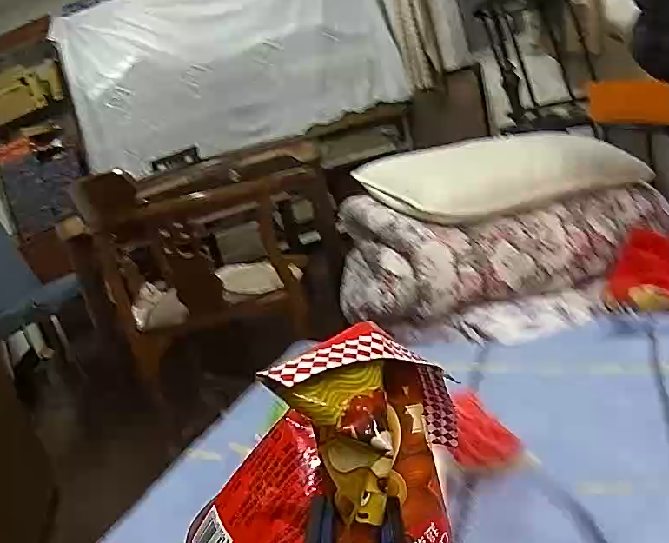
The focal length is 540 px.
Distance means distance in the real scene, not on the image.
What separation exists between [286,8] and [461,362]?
10.375 feet

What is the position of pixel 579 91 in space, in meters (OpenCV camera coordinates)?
(0.896, -0.718, 1.798)

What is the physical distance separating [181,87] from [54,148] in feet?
2.964

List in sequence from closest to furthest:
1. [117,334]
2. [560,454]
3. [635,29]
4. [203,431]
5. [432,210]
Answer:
[560,454] → [635,29] → [432,210] → [203,431] → [117,334]

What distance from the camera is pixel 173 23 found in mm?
2916

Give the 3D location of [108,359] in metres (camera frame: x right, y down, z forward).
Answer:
(-1.123, 0.395, 2.459)

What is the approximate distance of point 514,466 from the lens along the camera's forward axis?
32.4 centimetres

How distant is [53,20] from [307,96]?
1.692 m

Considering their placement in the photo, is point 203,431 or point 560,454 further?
point 203,431

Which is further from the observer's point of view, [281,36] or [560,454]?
[281,36]

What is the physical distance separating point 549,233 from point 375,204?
0.414 m

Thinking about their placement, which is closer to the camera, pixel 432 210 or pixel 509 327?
pixel 509 327

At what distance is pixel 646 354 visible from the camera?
1.371ft

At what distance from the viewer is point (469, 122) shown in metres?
2.762

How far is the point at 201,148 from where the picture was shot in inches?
121.42

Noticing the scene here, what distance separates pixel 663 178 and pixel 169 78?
2640mm

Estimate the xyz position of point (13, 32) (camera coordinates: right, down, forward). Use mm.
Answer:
(-2042, -1658, 2770)

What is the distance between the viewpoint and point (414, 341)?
1120mm

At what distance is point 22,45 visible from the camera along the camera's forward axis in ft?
9.193

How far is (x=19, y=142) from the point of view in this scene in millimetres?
2909

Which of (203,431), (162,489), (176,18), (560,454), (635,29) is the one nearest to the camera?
(560,454)

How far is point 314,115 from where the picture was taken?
10.588ft

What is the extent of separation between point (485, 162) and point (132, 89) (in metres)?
2.455
